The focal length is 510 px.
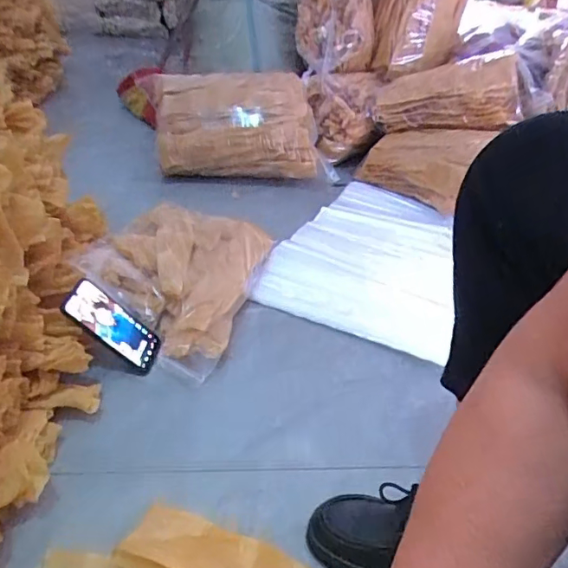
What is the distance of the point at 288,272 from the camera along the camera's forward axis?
3.318ft

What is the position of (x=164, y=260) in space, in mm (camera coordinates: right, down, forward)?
(-214, -43, 905)

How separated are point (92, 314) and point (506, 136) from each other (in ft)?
1.955

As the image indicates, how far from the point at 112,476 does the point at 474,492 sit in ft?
1.652

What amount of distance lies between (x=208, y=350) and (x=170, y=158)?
701 mm

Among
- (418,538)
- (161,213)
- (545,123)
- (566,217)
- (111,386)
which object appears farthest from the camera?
(161,213)

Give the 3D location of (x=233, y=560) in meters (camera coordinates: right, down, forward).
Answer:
(-0.054, 0.295, 0.541)

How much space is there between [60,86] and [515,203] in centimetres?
231.2

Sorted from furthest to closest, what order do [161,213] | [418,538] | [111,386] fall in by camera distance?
[161,213], [111,386], [418,538]

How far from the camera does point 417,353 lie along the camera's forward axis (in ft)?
2.873

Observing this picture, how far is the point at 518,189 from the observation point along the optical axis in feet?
1.526

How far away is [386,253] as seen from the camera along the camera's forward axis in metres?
1.099

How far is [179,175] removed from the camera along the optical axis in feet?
4.467

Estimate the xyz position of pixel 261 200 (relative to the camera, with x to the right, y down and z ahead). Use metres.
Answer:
(-0.063, -0.229, 1.388)

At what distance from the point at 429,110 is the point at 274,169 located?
0.449 meters

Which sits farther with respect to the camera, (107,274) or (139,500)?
(107,274)

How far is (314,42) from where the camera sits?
1.519 metres

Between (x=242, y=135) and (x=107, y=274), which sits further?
(x=242, y=135)

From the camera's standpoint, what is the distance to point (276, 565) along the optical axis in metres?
0.548

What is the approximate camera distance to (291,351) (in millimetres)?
859

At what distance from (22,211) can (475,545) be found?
0.631 metres

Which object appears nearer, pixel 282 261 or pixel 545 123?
pixel 545 123

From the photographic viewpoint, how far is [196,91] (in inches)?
50.01
